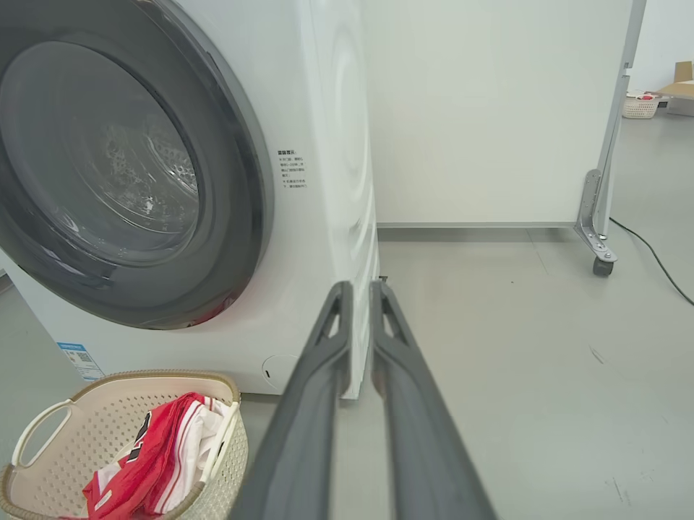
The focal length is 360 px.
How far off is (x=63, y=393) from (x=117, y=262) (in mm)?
501

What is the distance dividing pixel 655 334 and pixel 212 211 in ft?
2.92

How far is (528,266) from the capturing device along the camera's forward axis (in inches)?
39.98

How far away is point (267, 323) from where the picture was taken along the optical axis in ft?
1.85

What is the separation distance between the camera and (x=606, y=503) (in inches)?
17.97

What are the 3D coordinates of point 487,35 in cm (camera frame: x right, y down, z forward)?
(32.9, -52.8, 86.2)

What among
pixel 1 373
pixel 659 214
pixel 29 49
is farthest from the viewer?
pixel 659 214

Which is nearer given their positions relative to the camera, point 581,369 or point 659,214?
point 581,369

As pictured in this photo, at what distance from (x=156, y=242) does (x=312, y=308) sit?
0.814 feet

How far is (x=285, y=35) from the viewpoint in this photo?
0.36 m

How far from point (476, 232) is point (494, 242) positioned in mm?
92

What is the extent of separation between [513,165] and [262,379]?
2.852 feet

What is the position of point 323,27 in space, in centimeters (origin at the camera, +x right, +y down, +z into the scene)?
(-2.8, -26.7, 42.3)

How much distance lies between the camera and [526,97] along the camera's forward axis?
91.6cm

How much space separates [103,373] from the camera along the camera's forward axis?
708 millimetres

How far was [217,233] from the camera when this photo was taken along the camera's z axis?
440 mm

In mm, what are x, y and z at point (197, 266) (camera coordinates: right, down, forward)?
(-198, 8, 466)

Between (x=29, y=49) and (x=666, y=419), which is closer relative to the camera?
(x=29, y=49)

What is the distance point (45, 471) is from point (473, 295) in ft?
3.02

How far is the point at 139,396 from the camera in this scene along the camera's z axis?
58.3cm

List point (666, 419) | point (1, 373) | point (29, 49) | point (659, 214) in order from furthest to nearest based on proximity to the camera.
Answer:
point (659, 214) → point (1, 373) → point (666, 419) → point (29, 49)

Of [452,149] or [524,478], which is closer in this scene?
[524,478]

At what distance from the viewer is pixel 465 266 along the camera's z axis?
1.06 metres
